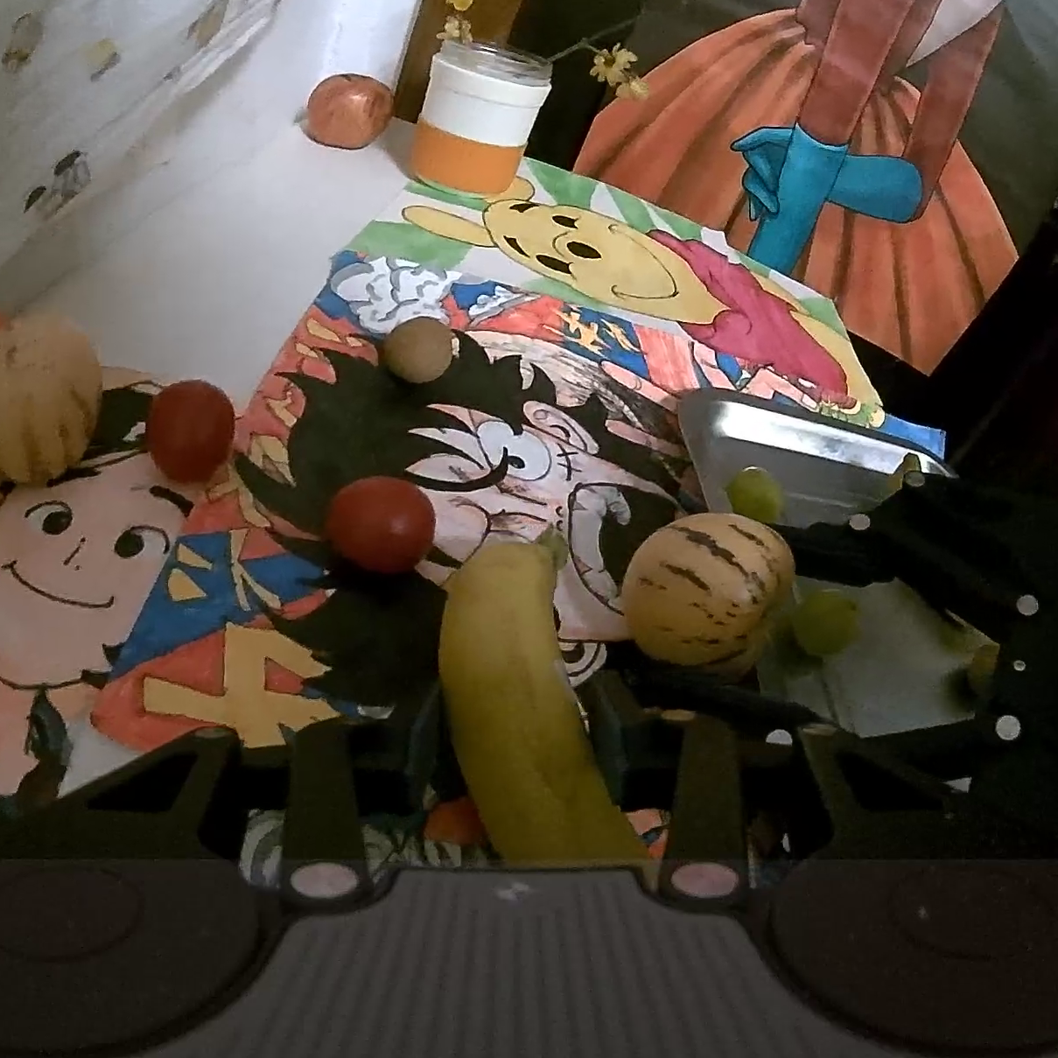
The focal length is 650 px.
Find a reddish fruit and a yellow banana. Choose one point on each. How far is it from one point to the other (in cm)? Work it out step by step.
Reddish fruit: at (379, 522), depth ~ 18.3 cm
Yellow banana: at (530, 771), depth ~ 13.8 cm
Gap across the image ~ 7.0 cm
Depth gap = 18.3 - 13.8 = 4.5 cm
Distance = sqrt(gap across the image**2 + depth gap**2) = sqrt(7.0**2 + 4.5**2) = 8.3 cm
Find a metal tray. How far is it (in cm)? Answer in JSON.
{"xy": [900, 676], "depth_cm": 24.1}
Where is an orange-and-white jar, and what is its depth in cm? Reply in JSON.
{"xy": [486, 92], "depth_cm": 35.6}
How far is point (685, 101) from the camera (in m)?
0.602
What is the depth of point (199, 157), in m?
0.318
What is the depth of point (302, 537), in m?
0.197
